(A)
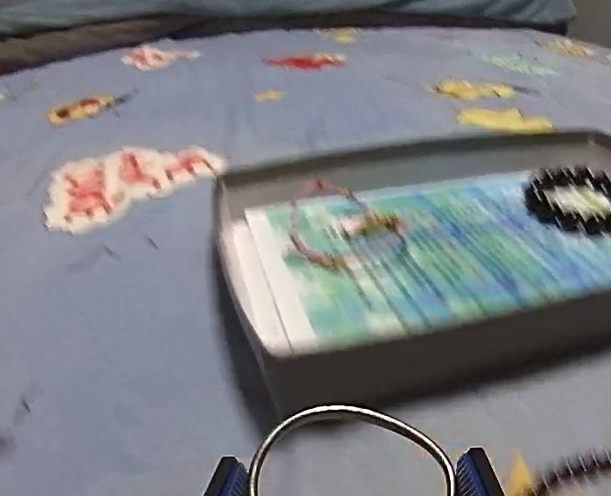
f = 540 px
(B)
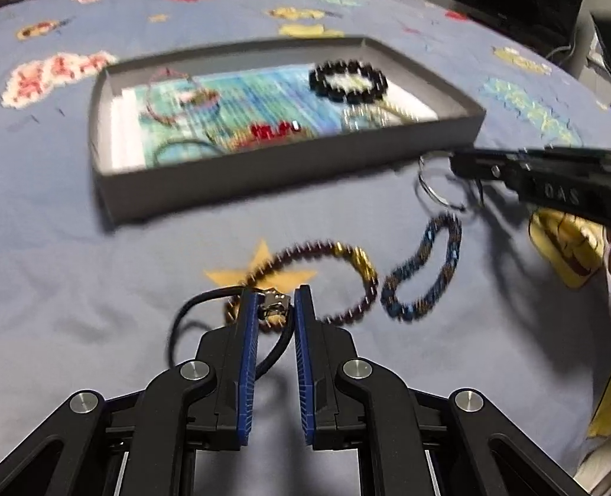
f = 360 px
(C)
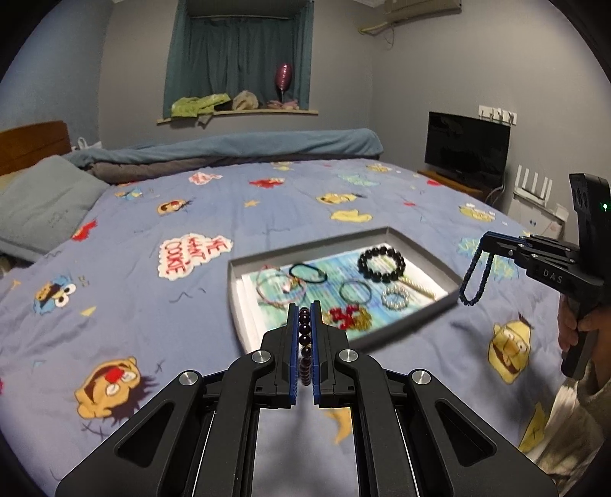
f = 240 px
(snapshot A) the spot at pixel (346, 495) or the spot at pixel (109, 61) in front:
the spot at pixel (346, 495)
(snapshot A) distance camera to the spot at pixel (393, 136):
47.6 cm
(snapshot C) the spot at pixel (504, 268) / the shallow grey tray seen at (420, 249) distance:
22.9 cm
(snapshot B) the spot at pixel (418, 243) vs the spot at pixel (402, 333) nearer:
the spot at pixel (402, 333)
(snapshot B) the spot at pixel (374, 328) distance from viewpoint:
16.9 cm
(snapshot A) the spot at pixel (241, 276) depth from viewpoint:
28.3 cm
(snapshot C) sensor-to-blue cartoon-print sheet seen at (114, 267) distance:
33.8 cm
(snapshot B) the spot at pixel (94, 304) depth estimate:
14.8 cm
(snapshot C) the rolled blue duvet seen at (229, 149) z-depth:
105.6 cm
